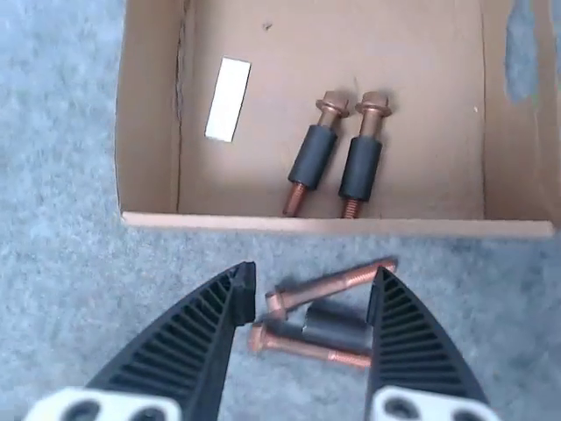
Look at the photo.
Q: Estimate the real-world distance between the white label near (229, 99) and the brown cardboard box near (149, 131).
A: 5.5 cm.
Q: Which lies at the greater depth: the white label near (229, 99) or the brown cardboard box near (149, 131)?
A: The white label.
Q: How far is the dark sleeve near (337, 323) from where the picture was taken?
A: 21.3 cm.
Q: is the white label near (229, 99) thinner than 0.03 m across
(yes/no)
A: Yes.
